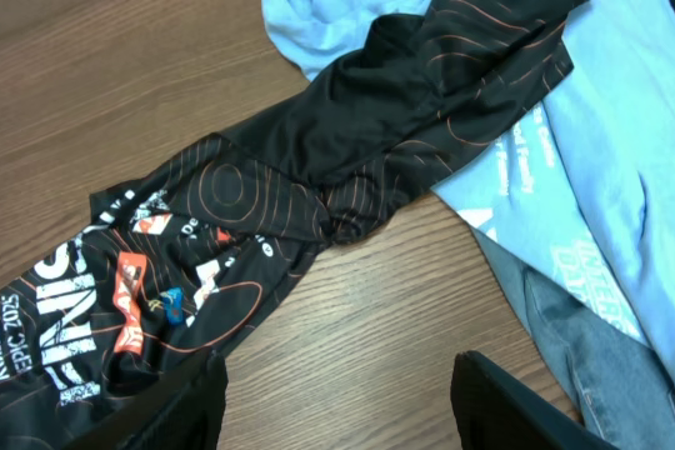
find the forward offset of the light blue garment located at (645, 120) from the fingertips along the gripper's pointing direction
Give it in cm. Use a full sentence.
The forward distance from the fingertips along the approach axis to the light blue garment located at (645, 120) is 25.8 centimetres.
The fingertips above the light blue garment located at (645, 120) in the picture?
Nope.
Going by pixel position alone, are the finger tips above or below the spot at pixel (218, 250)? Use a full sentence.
The finger tips appear below the spot at pixel (218, 250) in the picture.
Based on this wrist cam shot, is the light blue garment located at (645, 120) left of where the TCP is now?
Nope
